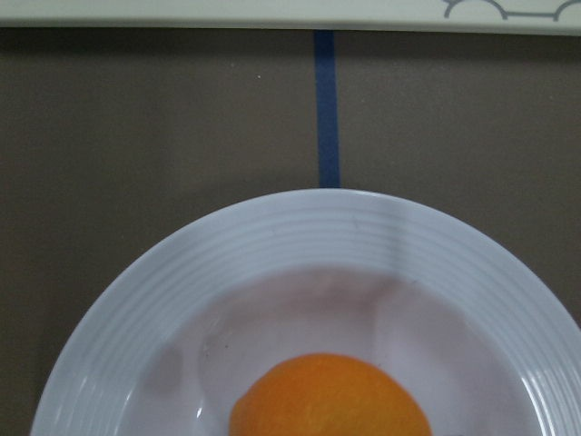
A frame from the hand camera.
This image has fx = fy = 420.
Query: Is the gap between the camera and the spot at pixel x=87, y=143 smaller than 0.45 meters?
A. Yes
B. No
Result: A
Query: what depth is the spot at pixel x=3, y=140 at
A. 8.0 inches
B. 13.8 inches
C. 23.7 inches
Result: A
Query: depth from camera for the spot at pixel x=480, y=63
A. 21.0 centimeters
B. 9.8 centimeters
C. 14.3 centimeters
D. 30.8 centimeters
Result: A
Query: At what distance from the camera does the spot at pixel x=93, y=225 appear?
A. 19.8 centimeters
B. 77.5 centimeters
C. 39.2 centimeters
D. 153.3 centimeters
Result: A
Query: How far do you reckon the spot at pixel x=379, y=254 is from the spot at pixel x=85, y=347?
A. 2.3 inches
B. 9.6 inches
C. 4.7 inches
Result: C
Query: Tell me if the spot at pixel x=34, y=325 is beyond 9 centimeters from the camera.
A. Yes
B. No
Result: A
